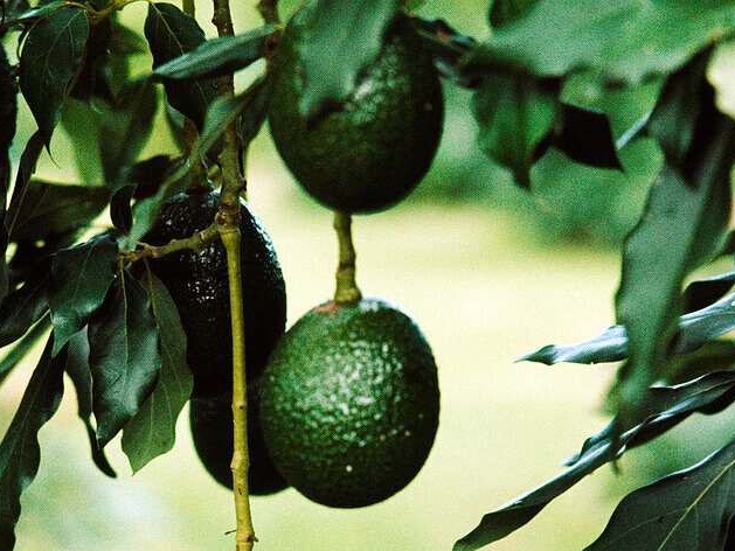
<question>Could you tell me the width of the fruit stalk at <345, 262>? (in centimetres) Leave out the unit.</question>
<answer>0.7</answer>
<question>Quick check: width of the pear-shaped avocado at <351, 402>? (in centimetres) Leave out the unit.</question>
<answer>7.5</answer>
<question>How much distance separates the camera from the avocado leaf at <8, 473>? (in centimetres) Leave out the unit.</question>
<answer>91.7</answer>
